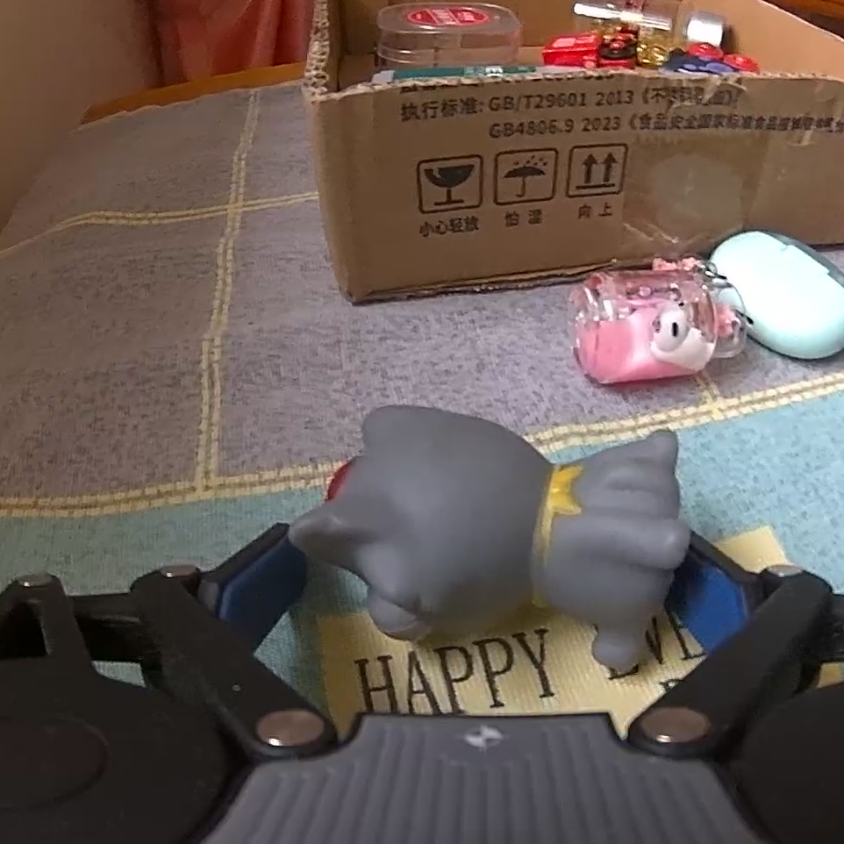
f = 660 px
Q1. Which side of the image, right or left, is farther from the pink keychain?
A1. Left.

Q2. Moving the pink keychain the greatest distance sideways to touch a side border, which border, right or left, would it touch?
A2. Left.

